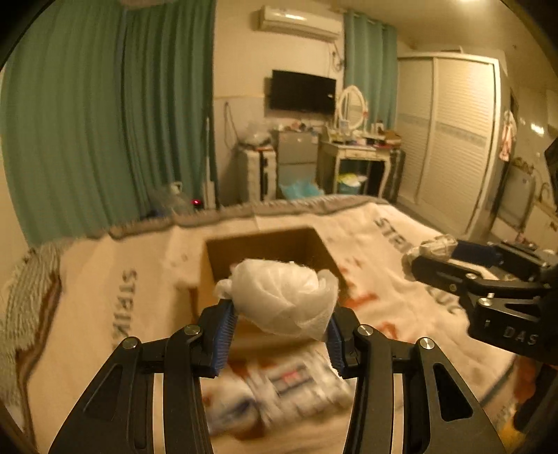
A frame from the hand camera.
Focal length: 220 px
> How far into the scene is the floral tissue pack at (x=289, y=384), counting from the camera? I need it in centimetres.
Somewhere near 22.1 centimetres.
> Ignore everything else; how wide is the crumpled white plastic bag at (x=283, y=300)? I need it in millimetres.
Just about 37 millimetres.
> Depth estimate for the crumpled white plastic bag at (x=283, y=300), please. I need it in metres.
0.095 metres.
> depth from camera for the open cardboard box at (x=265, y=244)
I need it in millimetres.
About 428 millimetres from the camera.
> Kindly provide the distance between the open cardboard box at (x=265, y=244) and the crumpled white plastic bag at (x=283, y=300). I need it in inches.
Around 13.2 inches.
